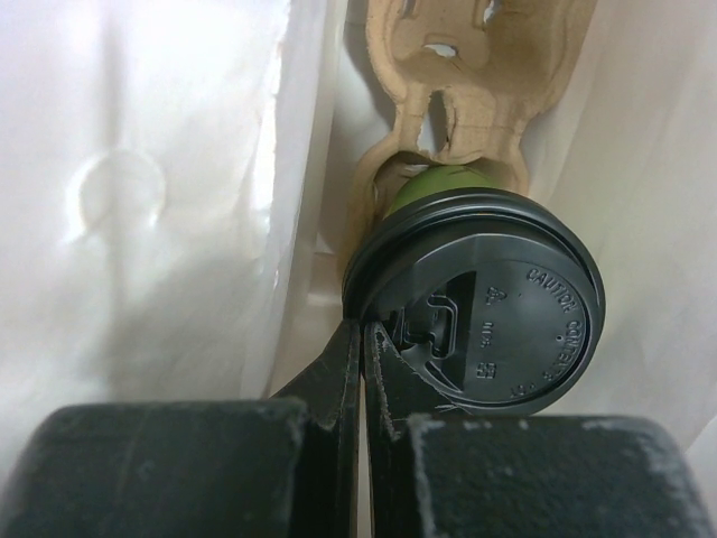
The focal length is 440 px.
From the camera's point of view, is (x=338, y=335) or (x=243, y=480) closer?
(x=243, y=480)

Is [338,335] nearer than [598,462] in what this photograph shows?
No

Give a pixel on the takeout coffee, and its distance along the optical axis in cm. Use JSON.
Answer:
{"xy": [493, 297], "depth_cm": 14.5}

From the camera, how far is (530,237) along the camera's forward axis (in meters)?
0.139

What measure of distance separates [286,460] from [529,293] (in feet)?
0.418

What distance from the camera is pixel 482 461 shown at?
3.1cm

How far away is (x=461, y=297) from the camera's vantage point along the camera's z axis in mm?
145

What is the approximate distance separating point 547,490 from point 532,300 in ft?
0.405

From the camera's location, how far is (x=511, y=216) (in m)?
0.143

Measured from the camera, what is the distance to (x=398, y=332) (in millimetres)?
144

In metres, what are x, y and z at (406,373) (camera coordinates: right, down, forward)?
(0.008, 0.021, 0.096)

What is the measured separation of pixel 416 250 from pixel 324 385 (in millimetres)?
64

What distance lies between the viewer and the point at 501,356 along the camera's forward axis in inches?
6.02

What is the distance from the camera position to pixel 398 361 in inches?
4.08

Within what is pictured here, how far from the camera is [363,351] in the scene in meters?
0.115

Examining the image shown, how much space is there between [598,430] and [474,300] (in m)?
0.114

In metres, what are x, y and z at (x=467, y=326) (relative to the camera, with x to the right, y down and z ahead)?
(0.034, 0.017, 0.148)
